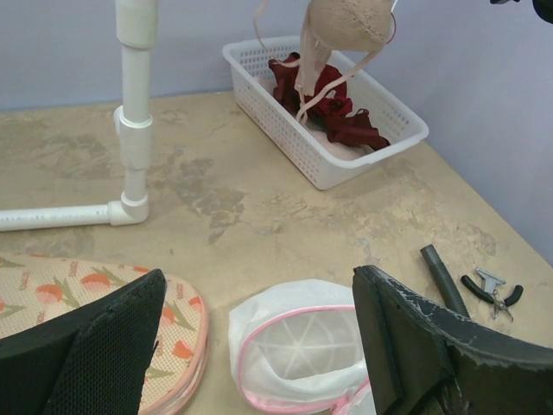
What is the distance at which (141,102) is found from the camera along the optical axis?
37.4 cm

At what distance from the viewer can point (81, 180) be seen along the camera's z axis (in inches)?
21.28

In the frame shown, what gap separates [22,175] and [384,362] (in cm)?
56.8

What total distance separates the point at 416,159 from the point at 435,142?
0.115 metres

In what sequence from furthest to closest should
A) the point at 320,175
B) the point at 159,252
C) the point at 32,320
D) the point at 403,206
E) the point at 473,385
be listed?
1. the point at 403,206
2. the point at 320,175
3. the point at 159,252
4. the point at 32,320
5. the point at 473,385

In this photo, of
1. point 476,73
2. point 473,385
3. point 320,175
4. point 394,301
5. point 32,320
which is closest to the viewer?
point 473,385

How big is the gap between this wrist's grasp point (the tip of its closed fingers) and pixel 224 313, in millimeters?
340

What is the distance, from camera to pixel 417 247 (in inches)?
24.59

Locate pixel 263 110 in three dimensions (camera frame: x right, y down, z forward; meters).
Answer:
(-0.021, -0.171, 0.658)

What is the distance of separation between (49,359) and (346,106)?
0.702 metres

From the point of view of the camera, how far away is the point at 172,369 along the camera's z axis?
0.383 meters

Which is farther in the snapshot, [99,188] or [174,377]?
[99,188]

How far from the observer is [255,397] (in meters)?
0.354

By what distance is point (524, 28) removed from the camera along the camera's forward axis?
26.20 inches

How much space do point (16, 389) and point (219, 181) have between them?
54.7cm

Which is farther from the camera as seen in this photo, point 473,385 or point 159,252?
point 159,252

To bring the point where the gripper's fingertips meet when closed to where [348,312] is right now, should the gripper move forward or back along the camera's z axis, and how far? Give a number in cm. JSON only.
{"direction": "forward", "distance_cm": 24.3}

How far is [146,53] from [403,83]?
72.6 cm

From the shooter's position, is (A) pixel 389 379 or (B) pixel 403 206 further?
(B) pixel 403 206

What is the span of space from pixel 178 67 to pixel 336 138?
0.333m

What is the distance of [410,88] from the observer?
888 millimetres

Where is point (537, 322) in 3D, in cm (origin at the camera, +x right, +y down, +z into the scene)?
(42.4, 18.7, 58.4)

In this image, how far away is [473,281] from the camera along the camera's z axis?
0.608 meters

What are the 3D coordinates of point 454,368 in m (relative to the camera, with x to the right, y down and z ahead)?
(0.036, 0.032, 0.073)

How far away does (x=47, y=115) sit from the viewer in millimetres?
603

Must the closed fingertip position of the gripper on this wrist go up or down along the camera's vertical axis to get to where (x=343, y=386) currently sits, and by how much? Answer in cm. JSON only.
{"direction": "down", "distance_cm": 15.0}

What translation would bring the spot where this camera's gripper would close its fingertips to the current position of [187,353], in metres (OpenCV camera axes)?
(-0.091, 0.129, 0.247)
